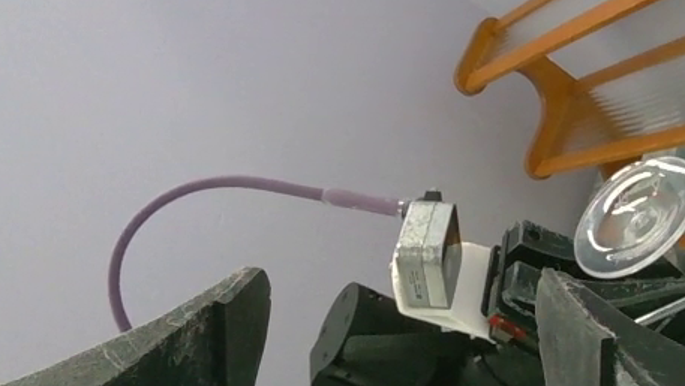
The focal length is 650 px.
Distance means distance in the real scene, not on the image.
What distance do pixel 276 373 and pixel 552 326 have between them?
705 mm

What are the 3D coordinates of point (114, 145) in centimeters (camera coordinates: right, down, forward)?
(-25.4, -5.3, 77.5)

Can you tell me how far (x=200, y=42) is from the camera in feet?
2.69

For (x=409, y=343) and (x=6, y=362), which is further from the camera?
(x=6, y=362)

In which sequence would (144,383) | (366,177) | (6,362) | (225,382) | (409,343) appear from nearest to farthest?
1. (144,383)
2. (225,382)
3. (409,343)
4. (6,362)
5. (366,177)

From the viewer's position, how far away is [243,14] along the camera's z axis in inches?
33.05

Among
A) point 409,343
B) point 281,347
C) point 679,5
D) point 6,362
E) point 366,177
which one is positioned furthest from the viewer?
point 366,177

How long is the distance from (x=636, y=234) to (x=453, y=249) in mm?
88

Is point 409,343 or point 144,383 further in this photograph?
point 409,343

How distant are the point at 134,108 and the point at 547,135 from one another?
0.50 metres

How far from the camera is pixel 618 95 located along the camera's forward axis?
2.370ft

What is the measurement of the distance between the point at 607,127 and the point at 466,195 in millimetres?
241

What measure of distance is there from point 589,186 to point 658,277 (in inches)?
27.53

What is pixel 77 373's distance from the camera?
0.09 meters

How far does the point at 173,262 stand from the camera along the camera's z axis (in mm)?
776

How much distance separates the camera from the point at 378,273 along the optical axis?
0.85 metres

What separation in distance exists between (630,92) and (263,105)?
44.0cm

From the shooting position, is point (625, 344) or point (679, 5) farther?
point (679, 5)

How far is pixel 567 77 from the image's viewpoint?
2.690 feet

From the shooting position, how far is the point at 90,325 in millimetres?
744

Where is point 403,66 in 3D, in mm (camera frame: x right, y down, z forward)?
(87, -174, 897)

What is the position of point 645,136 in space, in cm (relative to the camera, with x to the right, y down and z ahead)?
(31.4, -5.9, 64.1)

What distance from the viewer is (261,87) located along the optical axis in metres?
0.83
